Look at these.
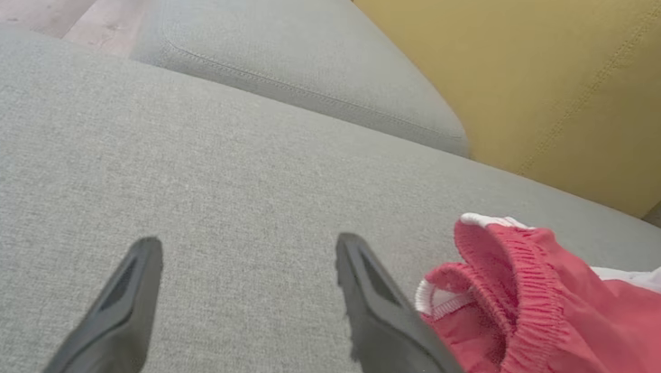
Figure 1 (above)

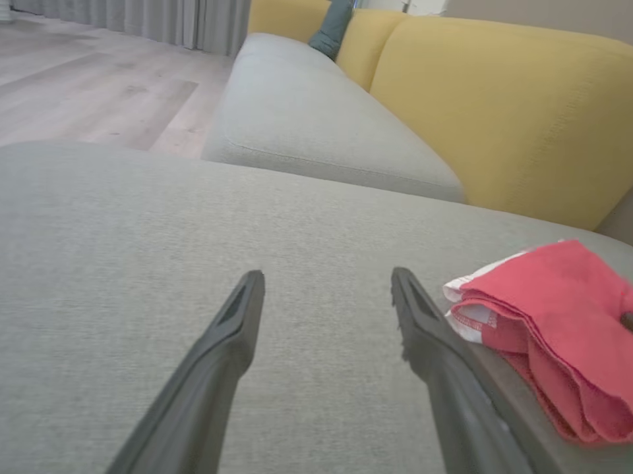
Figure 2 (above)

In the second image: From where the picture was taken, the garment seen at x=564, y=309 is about 21.5 centimeters away.
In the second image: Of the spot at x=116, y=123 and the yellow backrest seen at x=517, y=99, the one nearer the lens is the yellow backrest seen at x=517, y=99.
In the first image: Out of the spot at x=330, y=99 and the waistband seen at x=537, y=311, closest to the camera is the waistband seen at x=537, y=311.
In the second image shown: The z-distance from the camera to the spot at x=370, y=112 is 94.5 centimeters.
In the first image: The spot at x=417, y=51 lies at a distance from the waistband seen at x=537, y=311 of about 98.9 centimeters.
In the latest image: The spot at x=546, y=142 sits 60.3 centimeters from the camera.
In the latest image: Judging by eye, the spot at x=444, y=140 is 89.5 centimeters from the camera.
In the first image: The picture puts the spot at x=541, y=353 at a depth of 21.2 centimeters.
